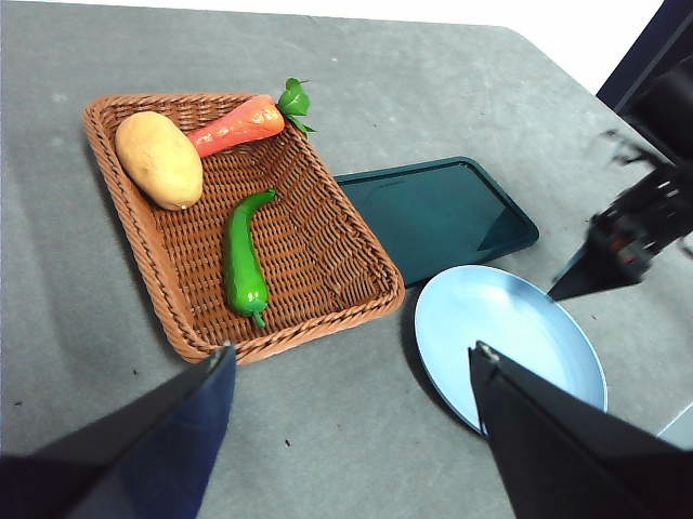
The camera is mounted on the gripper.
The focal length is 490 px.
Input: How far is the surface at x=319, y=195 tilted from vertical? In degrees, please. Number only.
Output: 26
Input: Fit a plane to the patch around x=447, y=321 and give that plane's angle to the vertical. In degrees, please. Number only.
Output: 85
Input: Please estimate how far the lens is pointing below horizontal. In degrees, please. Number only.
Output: 46
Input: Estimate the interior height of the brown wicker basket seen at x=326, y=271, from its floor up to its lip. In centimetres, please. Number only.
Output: 5.2
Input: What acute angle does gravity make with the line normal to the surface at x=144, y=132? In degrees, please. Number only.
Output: 19
